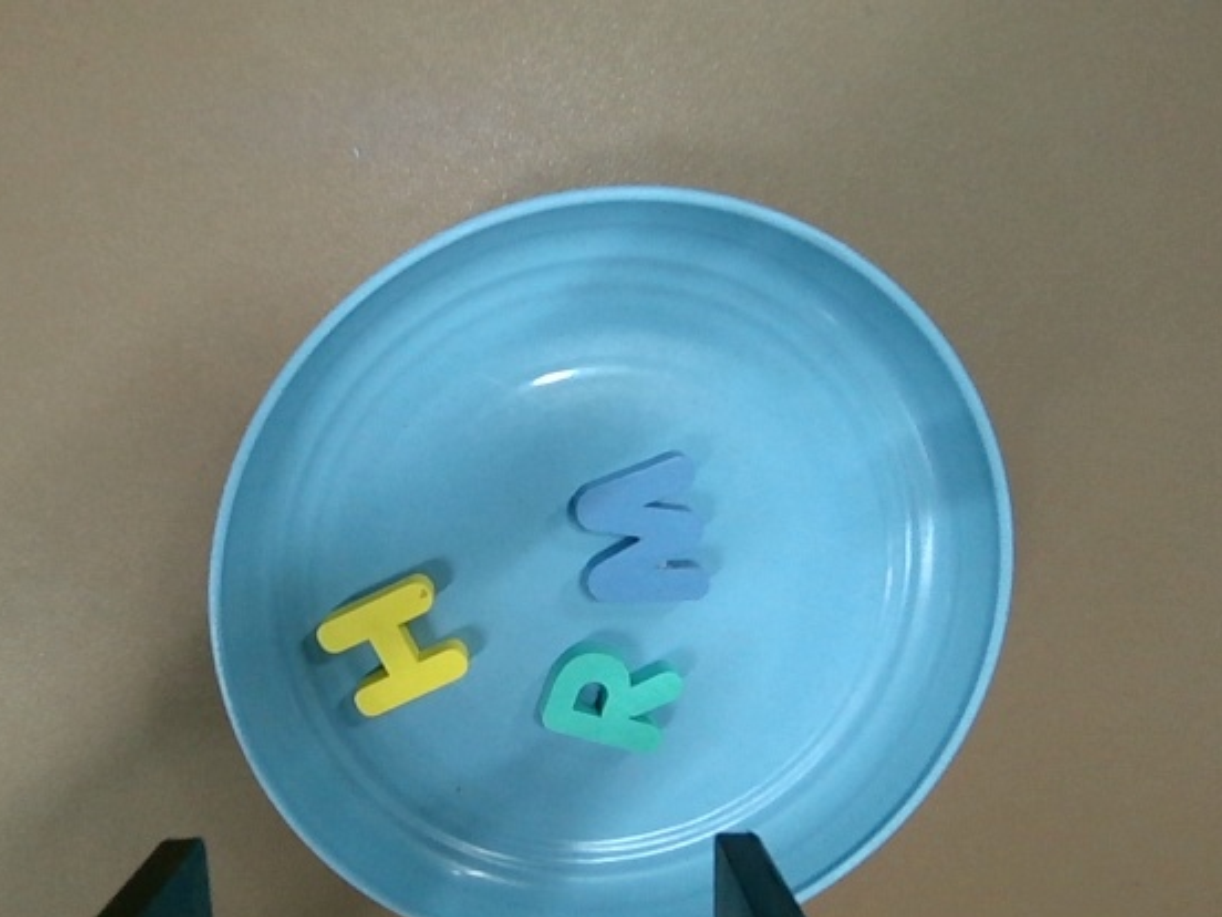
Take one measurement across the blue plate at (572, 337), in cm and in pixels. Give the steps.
Real size ≈ 19.3 cm
Edge pixels: (237, 733), (982, 409)
Apparent size = sqrt((982 - 237)^2 + (733 - 409)^2) = 812 px
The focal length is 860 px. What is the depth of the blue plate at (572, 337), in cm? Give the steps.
Depth = focal length * real size / apparent size = 860 * 19.3 / 812 = 20.4 cm
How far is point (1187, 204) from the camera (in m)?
0.218
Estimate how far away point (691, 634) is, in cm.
23.2
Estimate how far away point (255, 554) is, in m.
0.204
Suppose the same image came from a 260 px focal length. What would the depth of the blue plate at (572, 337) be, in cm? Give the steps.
Depth = focal length * real size / apparent size = 260 * 19.3 / 812 = 6.2 cm
